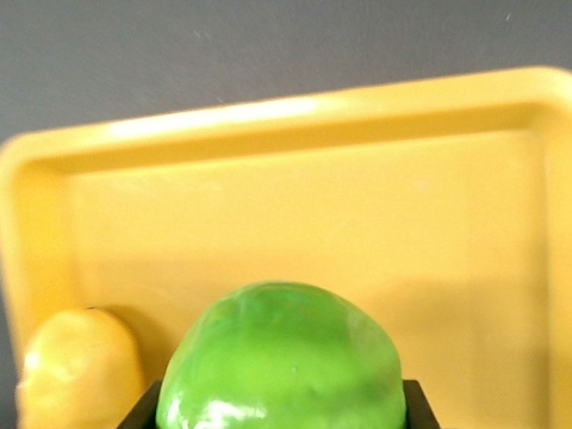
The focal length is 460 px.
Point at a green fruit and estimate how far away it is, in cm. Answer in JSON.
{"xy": [280, 400], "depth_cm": 11.6}
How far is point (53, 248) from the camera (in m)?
0.28
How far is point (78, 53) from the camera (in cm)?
27.0
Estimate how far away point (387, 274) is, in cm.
24.7
